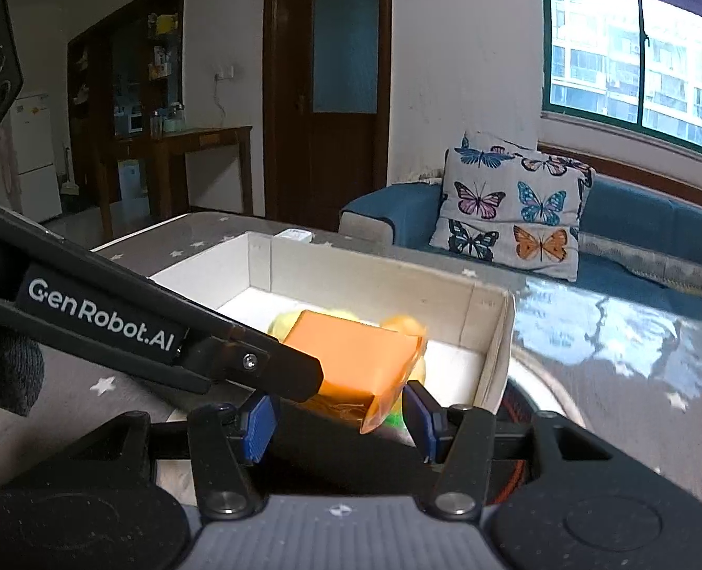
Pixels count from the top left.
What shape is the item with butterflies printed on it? Roughly square
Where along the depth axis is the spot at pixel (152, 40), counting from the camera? 2.554 m.
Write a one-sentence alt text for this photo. A black robotic gripper reaches toward a shiny orange packet at an open white box in a living room.
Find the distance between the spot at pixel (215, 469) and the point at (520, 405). 0.280 m.
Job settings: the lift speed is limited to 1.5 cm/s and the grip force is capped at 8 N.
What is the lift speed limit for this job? 1.5 cm/s
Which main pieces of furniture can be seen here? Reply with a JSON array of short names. ["blue sofa", "grey table with white stars", "brown wooden table", "dark wooden shelving"]
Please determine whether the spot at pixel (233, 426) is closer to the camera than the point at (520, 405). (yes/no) Yes.
